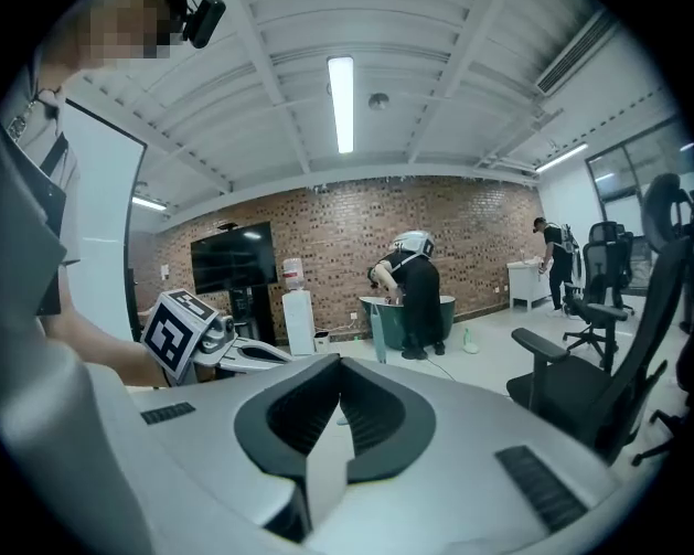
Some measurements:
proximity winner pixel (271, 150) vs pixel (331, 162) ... Pixel (271, 150)
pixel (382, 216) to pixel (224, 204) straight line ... 8.9 feet
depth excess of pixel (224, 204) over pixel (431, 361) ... 2.8 feet
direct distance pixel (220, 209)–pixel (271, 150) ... 4.7 feet
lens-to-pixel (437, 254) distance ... 7.8 feet
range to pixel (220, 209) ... 7.9 feet
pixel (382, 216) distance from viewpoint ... 7.8 feet
